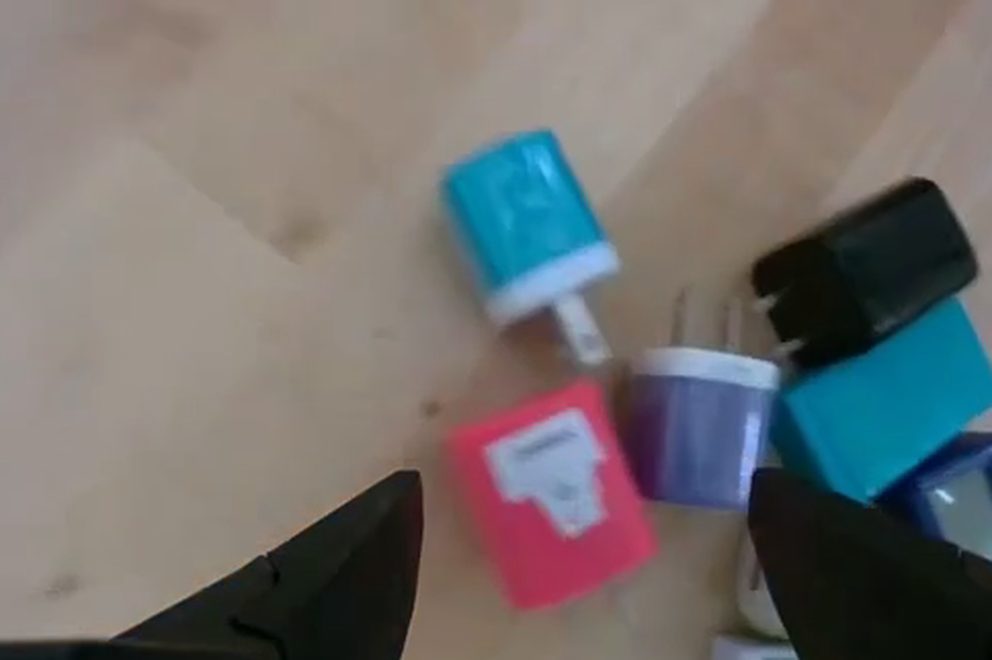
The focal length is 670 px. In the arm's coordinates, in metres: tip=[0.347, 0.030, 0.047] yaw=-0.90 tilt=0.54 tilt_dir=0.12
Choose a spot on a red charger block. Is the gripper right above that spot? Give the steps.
Red charger block: pixel (556, 511)
Going straight down, the gripper lands at: (544, 484)
Offset right in the picture ≈ 0.003 m
Offset up in the picture ≈ -0.005 m
Picture right, in the arm's axes = (cos(yaw), sin(yaw)) = (cos(-0.90), sin(-0.90)) = (0.622, -0.783)
Picture up, in the arm's axes = (-sin(yaw), cos(yaw)) = (0.783, 0.622)
Move = offset right * picture right + offset up * picture up = 0.003 * (0.622, -0.783) + (-0.005) * (0.783, 0.622) = (-0.002, -0.005) m
New position = tip + move = (0.347, 0.030) + (-0.002, -0.005) = (0.345, 0.025) m
Distance to move = sqrt((-0.002)^2 + (-0.005)^2) = 0.005 m
Lined up (within 0.02 m)? 0.005 < 0.02, so yes
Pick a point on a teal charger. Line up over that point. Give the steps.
Teal charger: pixel (872, 410)
Going straight down, the gripper lands at: (544, 484)
Offset right in the picture ≈ 0.093 m
Offset up in the picture ≈ 0.016 m
Picture right, in the arm's axes = (cos(yaw), sin(yaw)) = (cos(-0.90), sin(-0.90)) = (0.622, -0.783)
Picture up, in the arm's axes = (-sin(yaw), cos(yaw)) = (0.783, 0.622)
Move = offset right * picture right + offset up * picture up = 0.093 * (0.622, -0.783) + 0.016 * (0.783, 0.622) = (0.070, -0.063) m
New position = tip + move = (0.347, 0.030) + (0.070, -0.063) = (0.417, -0.033) m
Distance to move = sqrt(0.070^2 + (-0.063)^2) = 0.094 m
Lined up already (within 0.02 m)? 0.094 >= 0.02, so no
